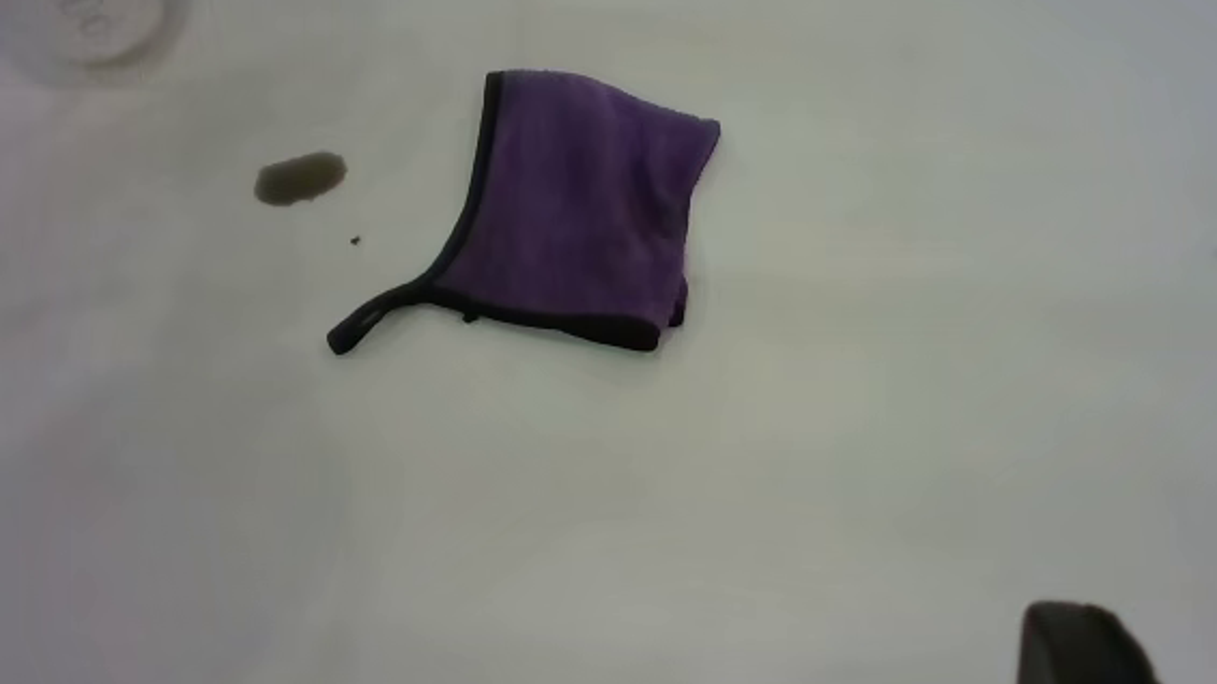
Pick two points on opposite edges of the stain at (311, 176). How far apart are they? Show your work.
Physical span ≈ 4.3 cm
Endpoints: (254, 191), (347, 167)
Span in pixels = √((347 - 254)² + (191 - 167)²) = 96 px
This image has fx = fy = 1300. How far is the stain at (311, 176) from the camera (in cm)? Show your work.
Depth = focal length × physical span / span in pixels = 1300 × 4.3 / 96 = 58.2 cm
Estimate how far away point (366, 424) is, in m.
0.529
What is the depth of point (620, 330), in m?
0.539
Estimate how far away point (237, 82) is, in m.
0.625
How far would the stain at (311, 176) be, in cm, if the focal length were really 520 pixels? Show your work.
Depth = focal length × physical span / span in pixels = 520 × 4.3 / 96 = 23.3 cm
